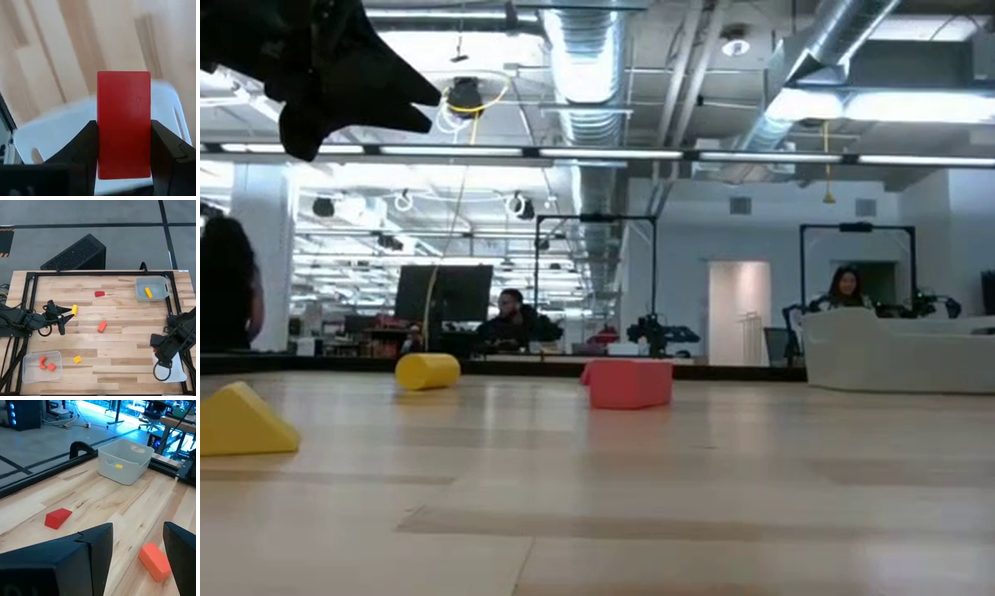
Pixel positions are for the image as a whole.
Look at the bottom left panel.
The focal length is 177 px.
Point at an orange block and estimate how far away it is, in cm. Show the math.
Location: (155, 560)
Endpoints: (144, 545), (167, 578)
Size in pixels = √((167 - 144)² + (578 - 545)²) = 40 px
Actual size ≈ 6.8 cm
Depth = focal length × actual size / size in pixels = 177 × 6.8 / 40 = 30.1 cm
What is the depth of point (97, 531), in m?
0.088
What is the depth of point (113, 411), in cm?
486.7
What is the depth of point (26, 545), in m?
0.318
